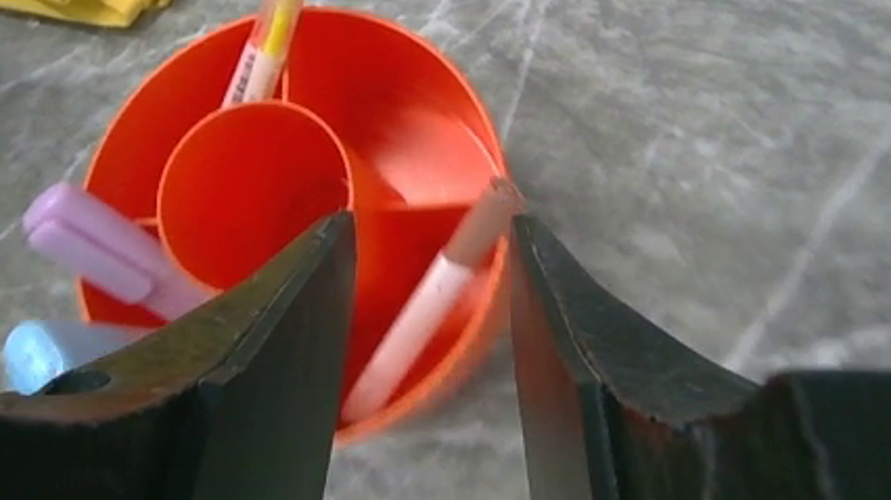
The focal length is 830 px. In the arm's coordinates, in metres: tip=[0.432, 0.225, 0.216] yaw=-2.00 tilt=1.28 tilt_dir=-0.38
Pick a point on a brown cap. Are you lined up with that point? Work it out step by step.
Brown cap: pixel (480, 229)
Spot straight below the gripper: (522, 370)
Error right in the picture ≈ -0.004 m
Error up in the picture ≈ 0.030 m
Picture right, in the arm's axes = (cos(yaw), sin(yaw)) = (cos(-2.00), sin(-2.00)) = (-0.416, -0.909)
Picture up, in the arm's axes = (-sin(yaw), cos(yaw)) = (0.909, -0.416)
Move = error right × picture right + error up × picture up = -0.004 × (-0.416, -0.909) + 0.030 × (0.909, -0.416) = (0.029, -0.009) m
New position = tip + move = (0.432, 0.225) + (0.029, -0.009) = (0.461, 0.216) m
Distance to move = √(0.029² + (-0.009)²) = 0.030 m
Lined up (within 0.02 m)? 0.030 ≥ 0.02, so no
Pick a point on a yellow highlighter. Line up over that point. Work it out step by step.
Yellow highlighter: pixel (270, 36)
Spot straight below the gripper: (522, 370)
Error right in the picture ≈ -0.072 m
Error up in the picture ≈ 0.096 m
Picture right, in the arm's axes = (cos(yaw), sin(yaw)) = (cos(-2.00), sin(-2.00)) = (-0.416, -0.909)
Picture up, in the arm's axes = (-sin(yaw), cos(yaw)) = (0.909, -0.416)
Move = error right × picture right + error up × picture up = -0.072 × (-0.416, -0.909) + 0.096 × (0.909, -0.416) = (0.117, 0.026) m
New position = tip + move = (0.432, 0.225) + (0.117, 0.026) = (0.549, 0.251) m
Distance to move = √(0.117² + 0.026²) = 0.120 m
Lined up before the move (within 0.02 m)? 0.120 ≥ 0.02, so no
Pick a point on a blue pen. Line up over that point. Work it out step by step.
Blue pen: pixel (44, 350)
Spot straight below the gripper: (522, 370)
Error right in the picture ≈ -0.114 m
Error up in the picture ≈ -0.011 m, after correcting for the viewing angle (in raw pixels, the point is above the landing spot)
Picture right, in the arm's axes = (cos(yaw), sin(yaw)) = (cos(-2.00), sin(-2.00)) = (-0.416, -0.909)
Picture up, in the arm's axes = (-sin(yaw), cos(yaw)) = (0.909, -0.416)
Move = error right × picture right + error up × picture up = -0.114 × (-0.416, -0.909) + (-0.011) × (0.909, -0.416) = (0.037, 0.108) m
New position = tip + move = (0.432, 0.225) + (0.037, 0.108) = (0.469, 0.333) m
Distance to move = √(0.037² + 0.108²) = 0.114 m
Lined up before the move (within 0.02 m)? 0.114 ≥ 0.02, so no
